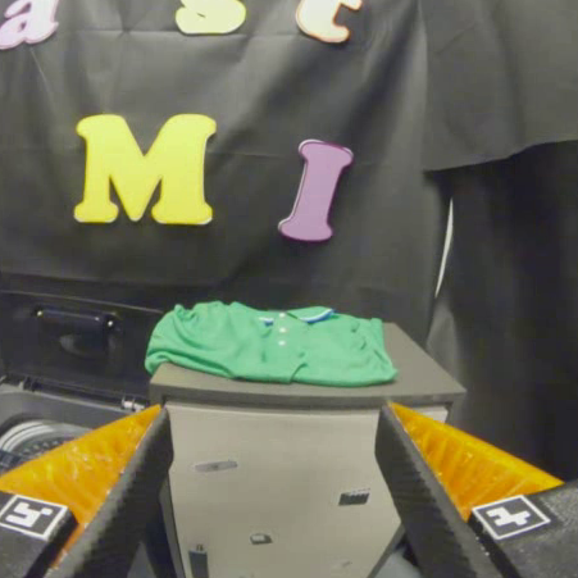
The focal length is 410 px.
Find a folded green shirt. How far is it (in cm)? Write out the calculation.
Position in the image: (273, 346)
Opposite edges: (150, 336), (386, 350)
Span in the image = √((386 - 150)² + (350 - 336)²) = 236 px
Physical span ≈ 32.5 cm
Depth = focal length · physical span / span in the image = 410 · 32.5 / 236 = 56.5 cm
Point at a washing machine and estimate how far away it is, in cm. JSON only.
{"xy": [14, 427], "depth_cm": 62.7}
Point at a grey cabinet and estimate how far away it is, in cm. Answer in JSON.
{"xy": [269, 515], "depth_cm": 49.9}
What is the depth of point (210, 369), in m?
0.475
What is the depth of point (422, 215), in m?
1.011
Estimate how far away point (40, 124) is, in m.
0.911
